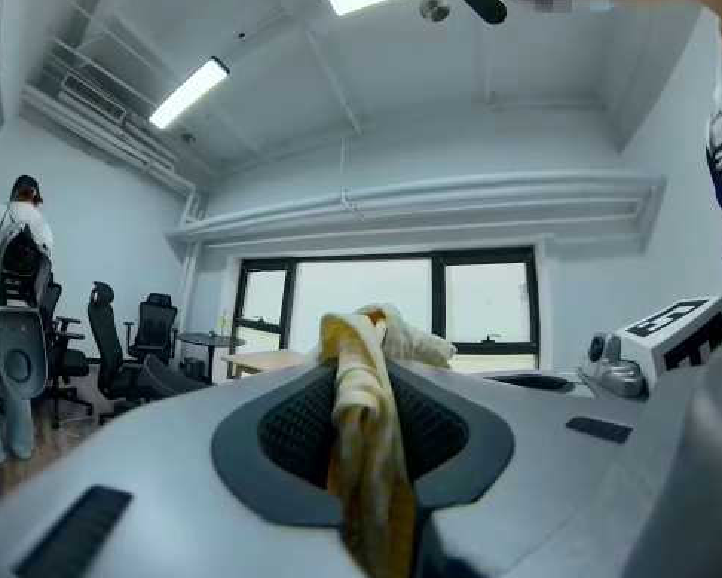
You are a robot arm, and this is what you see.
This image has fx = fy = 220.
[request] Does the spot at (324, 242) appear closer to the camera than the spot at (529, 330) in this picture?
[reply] No
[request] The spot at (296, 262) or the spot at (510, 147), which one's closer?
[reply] The spot at (510, 147)
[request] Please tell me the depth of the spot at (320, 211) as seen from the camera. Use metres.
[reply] Approximately 1.94 m
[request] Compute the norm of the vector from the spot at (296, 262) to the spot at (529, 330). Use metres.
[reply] Approximately 2.87 m
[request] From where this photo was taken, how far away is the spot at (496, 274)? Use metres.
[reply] Approximately 2.14 m
